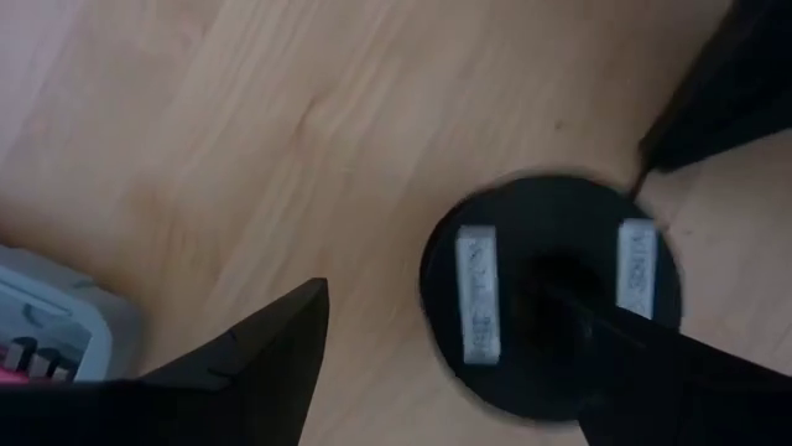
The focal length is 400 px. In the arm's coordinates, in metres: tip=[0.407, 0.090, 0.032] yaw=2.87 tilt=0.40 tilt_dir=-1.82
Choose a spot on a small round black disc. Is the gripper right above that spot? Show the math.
Small round black disc: pixel (553, 297)
Going straight down, the gripper lands at: (432, 291)
Offset right in the image ≈ 0.028 m
Offset up in the image ≈ 0.001 m
Image right, in the arm's axes = (cos(yaw), sin(yaw)) = (cos(2.87), sin(2.87)) = (-0.963, 0.268)
Image up, in the arm's axes = (-sin(yaw), cos(yaw)) = (-0.268, -0.963)
Move = offset right · image right + offset up · image up = 0.028 · (-0.963, 0.268) + 0.001 · (-0.268, -0.963) = (-0.027, 0.007) m
Target = tip + move = (0.407, 0.090) + (-0.027, 0.007) = (0.380, 0.097) m
Length of the move = √((-0.027)² + 0.007²) = 0.028 m
Lined up (within 0.02 m)? 0.028 ≥ 0.02, so no
